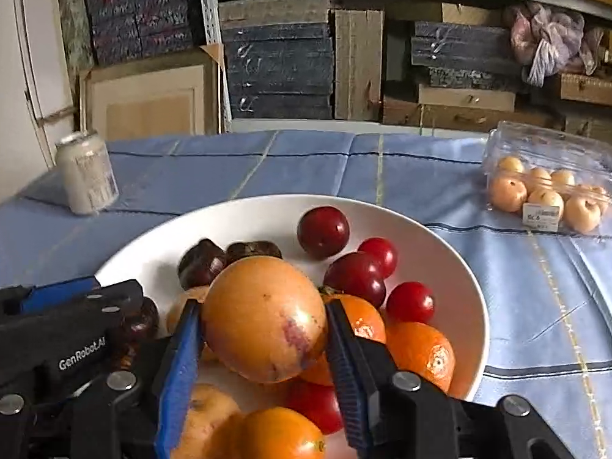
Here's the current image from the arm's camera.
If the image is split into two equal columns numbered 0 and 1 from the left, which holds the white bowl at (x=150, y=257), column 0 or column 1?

Column 0

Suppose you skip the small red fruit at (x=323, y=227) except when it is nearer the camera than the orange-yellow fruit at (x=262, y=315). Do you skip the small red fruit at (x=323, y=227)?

Yes

